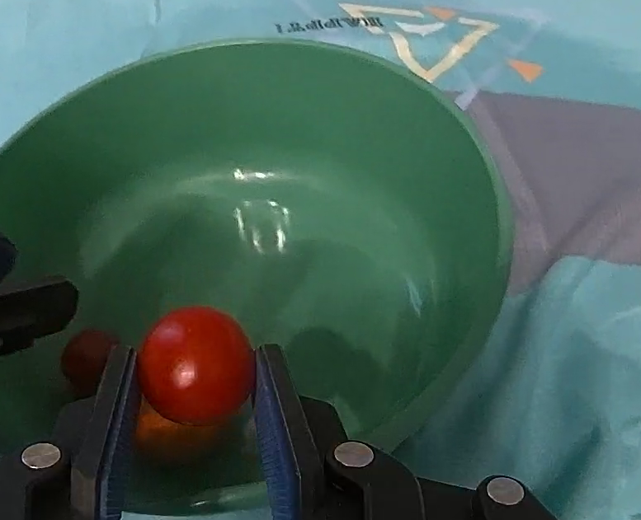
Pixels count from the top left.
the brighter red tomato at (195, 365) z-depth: 10.7 centimetres
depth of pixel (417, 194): 21.0 centimetres
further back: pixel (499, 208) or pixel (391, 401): pixel (391, 401)
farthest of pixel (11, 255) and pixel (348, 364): pixel (348, 364)
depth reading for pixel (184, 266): 23.4 centimetres
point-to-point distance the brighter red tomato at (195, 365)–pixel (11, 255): 9.1 centimetres
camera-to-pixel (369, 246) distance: 23.1 centimetres
